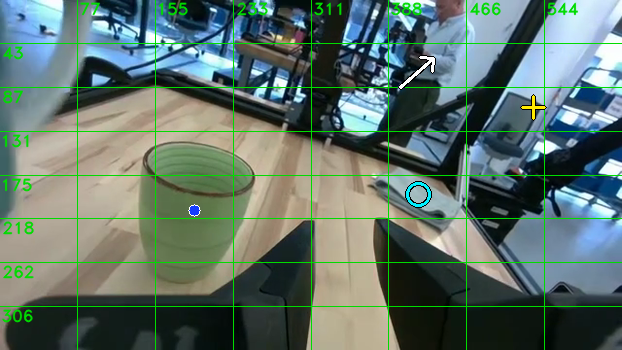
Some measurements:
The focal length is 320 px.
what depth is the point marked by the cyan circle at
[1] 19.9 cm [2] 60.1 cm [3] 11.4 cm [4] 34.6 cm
[2] 60.1 cm
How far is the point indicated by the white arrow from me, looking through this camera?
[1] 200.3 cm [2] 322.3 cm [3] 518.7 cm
[1] 200.3 cm
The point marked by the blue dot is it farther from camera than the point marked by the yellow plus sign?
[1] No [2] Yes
[1] No
